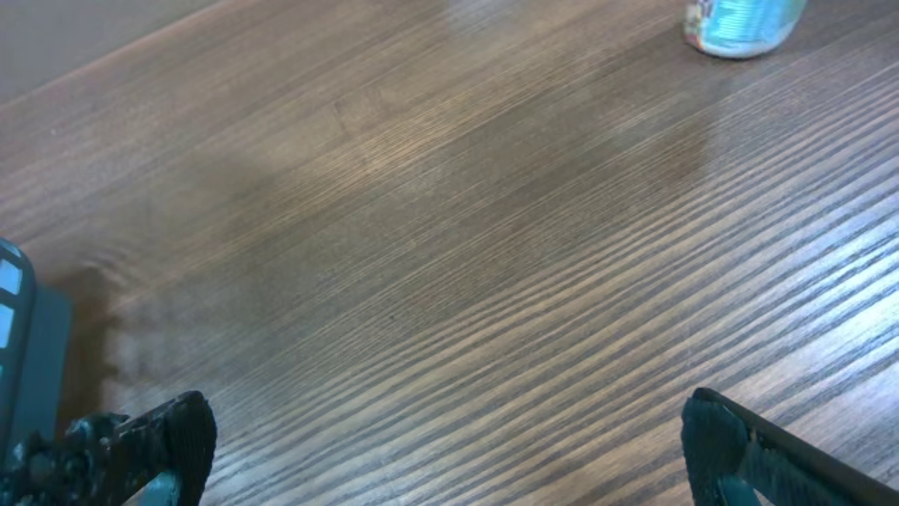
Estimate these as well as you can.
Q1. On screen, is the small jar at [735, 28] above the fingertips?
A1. Yep.

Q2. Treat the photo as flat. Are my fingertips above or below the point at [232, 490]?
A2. Above.

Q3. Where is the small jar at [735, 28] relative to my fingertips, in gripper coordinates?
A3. Right: 17.6 cm / up: 7.4 cm / forward: 24.2 cm.

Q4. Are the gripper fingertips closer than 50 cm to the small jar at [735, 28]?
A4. Yep.

